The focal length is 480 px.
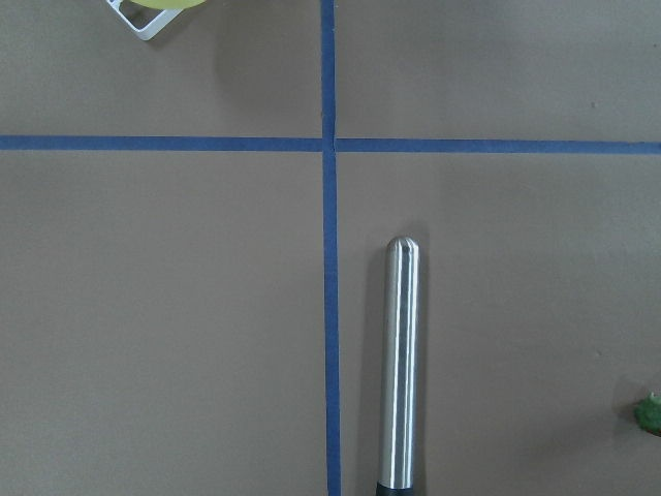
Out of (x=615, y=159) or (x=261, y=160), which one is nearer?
(x=261, y=160)

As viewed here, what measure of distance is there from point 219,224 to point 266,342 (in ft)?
0.295

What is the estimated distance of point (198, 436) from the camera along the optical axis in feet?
1.105

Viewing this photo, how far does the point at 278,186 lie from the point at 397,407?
17.9 centimetres

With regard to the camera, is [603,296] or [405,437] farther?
[603,296]

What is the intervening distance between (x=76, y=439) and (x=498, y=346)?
1.006ft

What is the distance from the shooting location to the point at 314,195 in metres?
0.345

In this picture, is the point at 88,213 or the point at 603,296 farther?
the point at 603,296

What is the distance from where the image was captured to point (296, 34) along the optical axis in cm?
34.4

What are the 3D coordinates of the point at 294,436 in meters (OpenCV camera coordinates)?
(-0.026, 0.133, 0.344)

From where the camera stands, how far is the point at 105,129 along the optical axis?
331mm

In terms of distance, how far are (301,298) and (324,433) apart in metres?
0.099

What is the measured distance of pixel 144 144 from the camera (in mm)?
333

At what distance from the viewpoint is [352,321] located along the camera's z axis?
0.348 meters

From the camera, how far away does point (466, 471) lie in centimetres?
35.7

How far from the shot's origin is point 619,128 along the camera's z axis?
1.210ft

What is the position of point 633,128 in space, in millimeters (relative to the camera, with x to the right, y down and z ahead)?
(234, -95, 370)

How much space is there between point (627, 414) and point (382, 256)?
0.228 metres

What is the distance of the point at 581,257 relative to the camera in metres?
0.366

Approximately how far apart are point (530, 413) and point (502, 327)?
0.228 feet

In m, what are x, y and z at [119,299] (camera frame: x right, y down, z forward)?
(-0.146, 0.033, 0.332)
